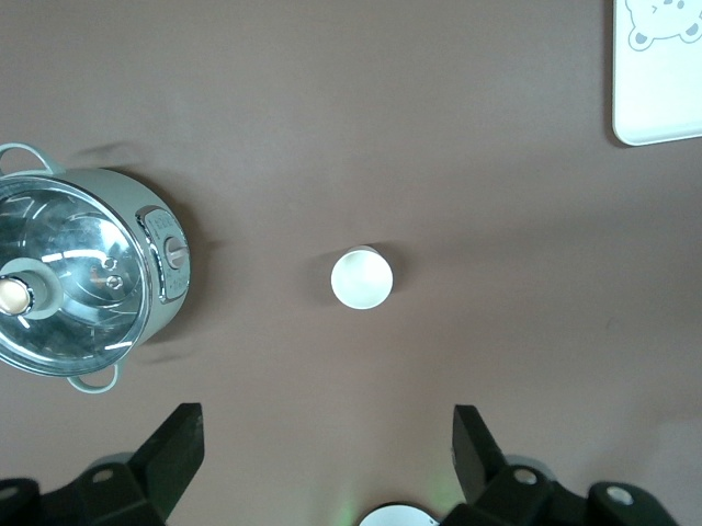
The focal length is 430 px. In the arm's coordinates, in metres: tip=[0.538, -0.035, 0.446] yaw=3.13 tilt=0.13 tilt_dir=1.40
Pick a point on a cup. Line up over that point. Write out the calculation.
Cup: pixel (362, 276)
Where the gripper would land: (351, 253)
Error right in the picture: about 0.012 m
Error up in the picture: about -0.028 m
Picture right, in the arm's axes = (cos(yaw), sin(yaw)) = (cos(3.13), sin(3.13)) = (-1.000, 0.012)
Picture up, in the arm's axes = (-sin(yaw), cos(yaw)) = (-0.012, -1.000)
Move = error right * picture right + error up * picture up = 0.012 * (-1.000, 0.012) + (-0.028) * (-0.012, -1.000) = (-0.012, 0.028) m
Goal = tip + move = (0.538, -0.035) + (-0.012, 0.028) = (0.526, -0.007) m
Distance to move = sqrt((-0.012)^2 + 0.028^2) = 0.030 m
Lined up before moving (within 0.02 m)? 0.030 >= 0.02, so no
